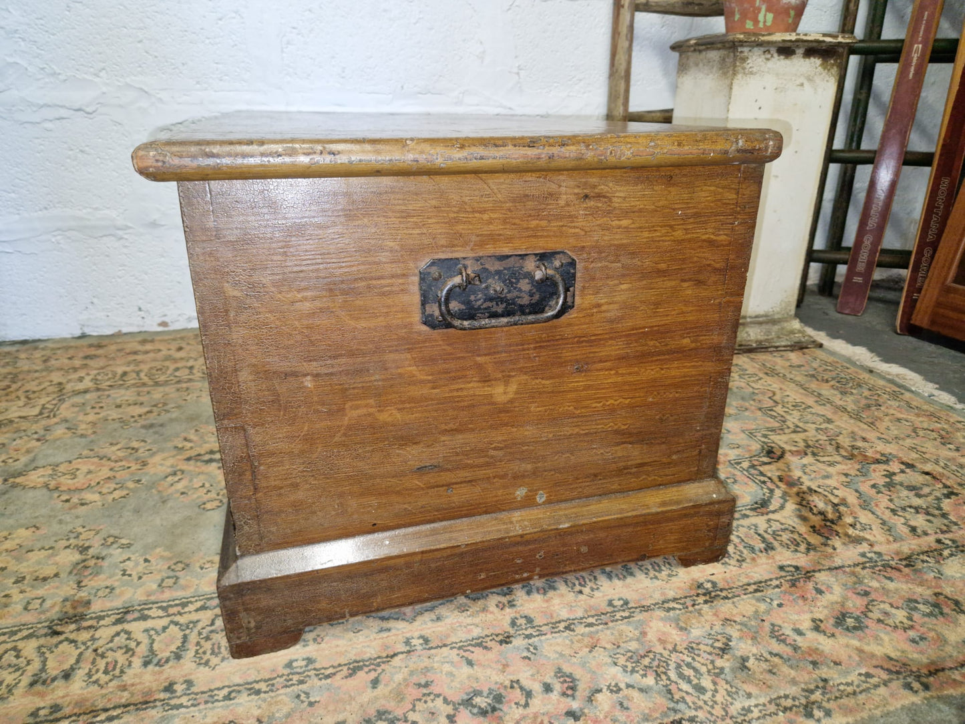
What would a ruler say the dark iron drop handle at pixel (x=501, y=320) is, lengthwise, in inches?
3.9 in
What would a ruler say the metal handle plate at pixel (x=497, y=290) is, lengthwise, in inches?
4.7 in
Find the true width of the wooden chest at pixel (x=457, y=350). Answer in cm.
43.3 cm
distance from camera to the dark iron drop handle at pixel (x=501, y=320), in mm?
625 mm
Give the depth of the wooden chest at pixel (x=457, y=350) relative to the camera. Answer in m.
0.633 m
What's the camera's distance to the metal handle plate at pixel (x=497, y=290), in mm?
616 mm
